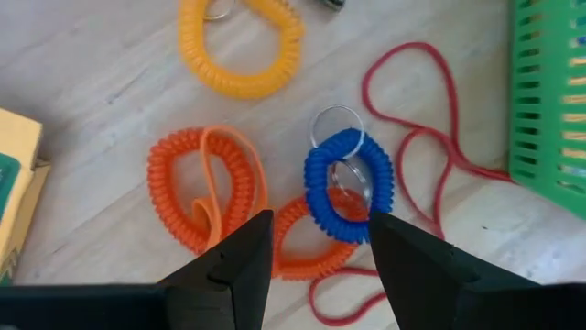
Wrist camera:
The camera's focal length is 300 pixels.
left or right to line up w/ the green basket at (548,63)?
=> right
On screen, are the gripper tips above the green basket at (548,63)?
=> no
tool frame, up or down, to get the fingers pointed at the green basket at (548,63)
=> up
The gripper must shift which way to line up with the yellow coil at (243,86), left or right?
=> left
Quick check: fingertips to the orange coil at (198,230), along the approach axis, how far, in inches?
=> 0.6
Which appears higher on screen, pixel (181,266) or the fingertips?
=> the fingertips
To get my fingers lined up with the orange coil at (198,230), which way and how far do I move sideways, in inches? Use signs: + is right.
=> -2.1
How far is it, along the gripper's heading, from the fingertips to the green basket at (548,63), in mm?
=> 35
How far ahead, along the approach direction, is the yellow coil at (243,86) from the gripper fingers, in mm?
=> 33
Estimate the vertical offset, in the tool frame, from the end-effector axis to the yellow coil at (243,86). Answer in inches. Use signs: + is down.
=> -1.8
